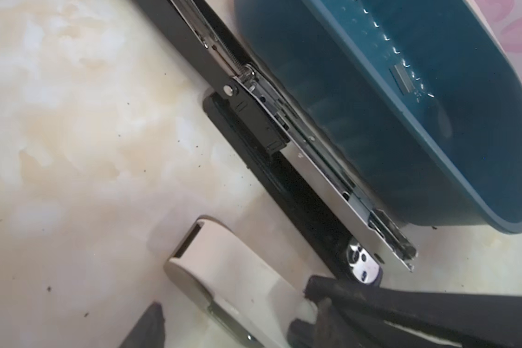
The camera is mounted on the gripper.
Prompt: Along the gripper's forward direction, how far do the fingertips have left to the blue bin at [356, 21]?
A: 34.3 cm B: 23.6 cm
Response: B

Prompt: left or right of the gripper, the blue bin at [356, 21]?
A: right B: left
Response: A

Prompt: To aim at the blue bin at [356, 21], must I shift up or down in what my camera sees?
A: up B: down
Response: A

